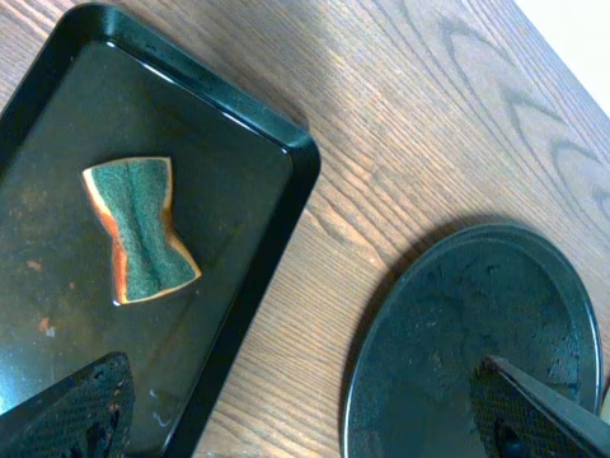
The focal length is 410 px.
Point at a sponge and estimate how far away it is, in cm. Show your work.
Location: (128, 183)
Opposite edges: (124, 159), (160, 296)
Size in the image = √((160 - 124)² + (296 - 159)²) = 142 px
True size ≈ 9.1 cm
Distance from the camera = focal length · true size / size in the image = 410 · 9.1 / 142 = 26.3 cm
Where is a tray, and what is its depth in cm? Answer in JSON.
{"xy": [8, 318], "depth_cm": 25.5}
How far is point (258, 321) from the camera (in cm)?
33.0
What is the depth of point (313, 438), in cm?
35.0
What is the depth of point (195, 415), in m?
0.287
